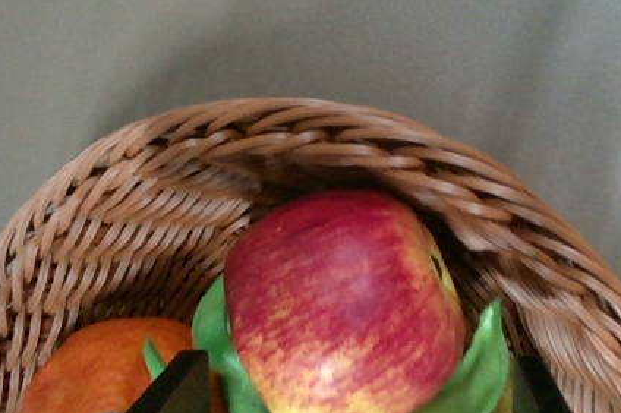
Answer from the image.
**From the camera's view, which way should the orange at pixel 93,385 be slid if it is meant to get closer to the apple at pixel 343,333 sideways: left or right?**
right

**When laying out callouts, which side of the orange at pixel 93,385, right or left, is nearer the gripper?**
right

